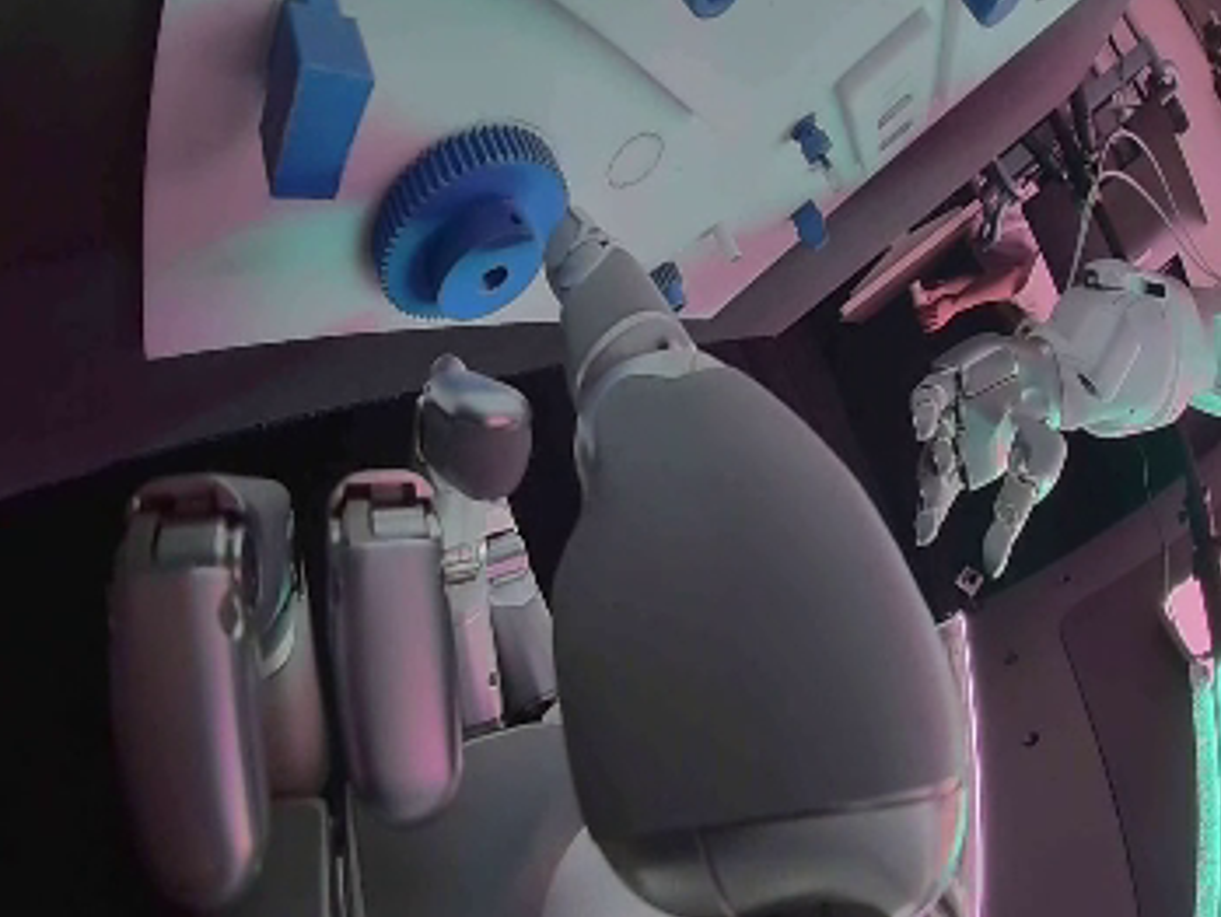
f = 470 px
Between the blue block and the gear, the one that lies farther from the camera is the gear.
The physical width of the gear comes out to 5.5cm.
Measured point to point, the gear and the blue block are 6.2cm apart.
